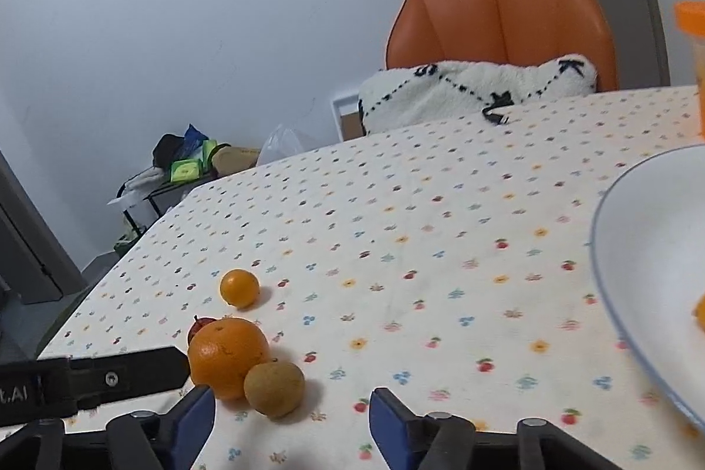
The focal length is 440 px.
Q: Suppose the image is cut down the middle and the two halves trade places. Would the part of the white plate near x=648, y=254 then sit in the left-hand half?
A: yes
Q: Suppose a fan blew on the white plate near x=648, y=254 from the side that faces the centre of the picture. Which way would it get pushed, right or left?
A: right
